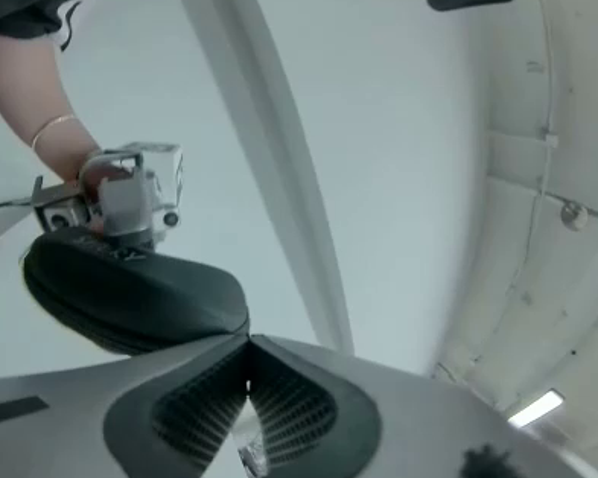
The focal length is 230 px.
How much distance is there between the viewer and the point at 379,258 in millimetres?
1110

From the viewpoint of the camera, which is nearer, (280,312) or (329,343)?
(280,312)

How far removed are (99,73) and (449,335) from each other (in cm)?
404.9

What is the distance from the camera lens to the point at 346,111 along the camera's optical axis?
701mm

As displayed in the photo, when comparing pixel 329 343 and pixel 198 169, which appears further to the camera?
pixel 329 343

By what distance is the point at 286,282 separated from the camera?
1.065m

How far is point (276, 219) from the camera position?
89.9 centimetres

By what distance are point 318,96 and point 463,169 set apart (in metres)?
1.169

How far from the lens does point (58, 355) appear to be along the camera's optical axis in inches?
22.19

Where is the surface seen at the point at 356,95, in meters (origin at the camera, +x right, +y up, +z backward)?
(0.212, 0.480, -0.699)

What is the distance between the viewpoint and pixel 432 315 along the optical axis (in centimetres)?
199.4

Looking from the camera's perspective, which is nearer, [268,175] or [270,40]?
[270,40]

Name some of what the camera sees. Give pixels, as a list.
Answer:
- case [137, 297]

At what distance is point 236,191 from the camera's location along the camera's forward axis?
2.516ft

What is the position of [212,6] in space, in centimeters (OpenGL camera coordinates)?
(-23.8, 72.7, -47.6)

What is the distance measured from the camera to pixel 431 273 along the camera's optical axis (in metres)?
1.559

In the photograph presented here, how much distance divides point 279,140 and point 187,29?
0.480 metres

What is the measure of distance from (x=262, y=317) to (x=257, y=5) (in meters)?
1.207
